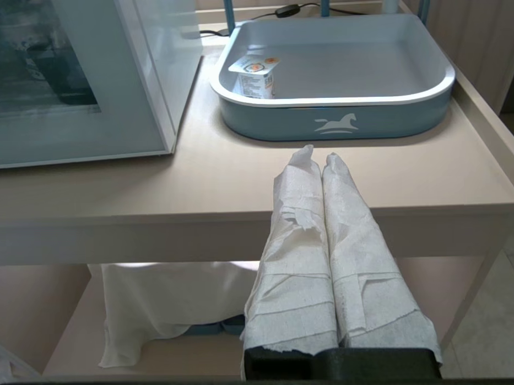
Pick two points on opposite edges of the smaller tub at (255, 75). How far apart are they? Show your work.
True size ≈ 5.8 cm
Edge pixels: (233, 72), (273, 79)
Size in the image = √((273 - 233)² + (79 - 72)²) = 41 px
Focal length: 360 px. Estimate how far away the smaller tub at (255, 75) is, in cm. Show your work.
Depth = focal length · true size / size in the image = 360 · 5.8 / 41 = 50.9 cm
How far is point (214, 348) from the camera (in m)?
0.798
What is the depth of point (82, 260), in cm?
48.0
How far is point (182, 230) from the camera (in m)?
0.424
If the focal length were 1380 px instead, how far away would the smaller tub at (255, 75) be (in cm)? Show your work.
Depth = focal length · true size / size in the image = 1380 · 5.8 / 41 = 195.2 cm
